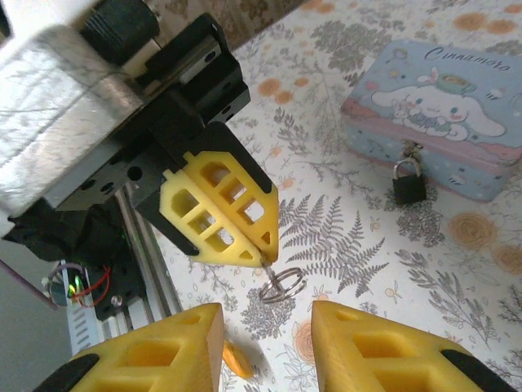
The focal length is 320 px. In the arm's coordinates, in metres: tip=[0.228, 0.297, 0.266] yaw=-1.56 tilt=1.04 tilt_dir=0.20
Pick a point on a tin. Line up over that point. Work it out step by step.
Tin: pixel (440, 122)
Spot straight below the gripper: (349, 372)
Error right in the picture: about 0.127 m
Error up in the picture: about 0.204 m
Picture right, in the arm's axes = (cos(yaw), sin(yaw)) = (cos(-1.56), sin(-1.56)) = (0.011, -1.000)
Picture up, in the arm's axes = (-sin(yaw), cos(yaw)) = (1.000, 0.011)
Move = error right * picture right + error up * picture up = 0.127 * (0.011, -1.000) + 0.204 * (1.000, 0.011) = (0.205, -0.125) m
Goal = tip + move = (0.228, 0.297) + (0.205, -0.125) = (0.433, 0.172) m
Length of the move = sqrt(0.205^2 + (-0.125)^2) = 0.240 m
Already lined up (within 0.02 m)? 0.240 >= 0.02, so no
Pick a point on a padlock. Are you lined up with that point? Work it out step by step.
Padlock: pixel (408, 186)
Spot straight below the gripper: (349, 372)
Error right in the picture: about 0.091 m
Error up in the picture: about 0.169 m
Picture right, in the arm's axes = (cos(yaw), sin(yaw)) = (cos(-1.56), sin(-1.56)) = (0.011, -1.000)
Picture up, in the arm's axes = (-sin(yaw), cos(yaw)) = (1.000, 0.011)
Move = error right * picture right + error up * picture up = 0.091 * (0.011, -1.000) + 0.169 * (1.000, 0.011) = (0.170, -0.089) m
Goal = tip + move = (0.228, 0.297) + (0.170, -0.089) = (0.398, 0.208) m
Length of the move = sqrt(0.170^2 + (-0.089)^2) = 0.192 m
Lined up (within 0.02 m)? 0.192 >= 0.02, so no
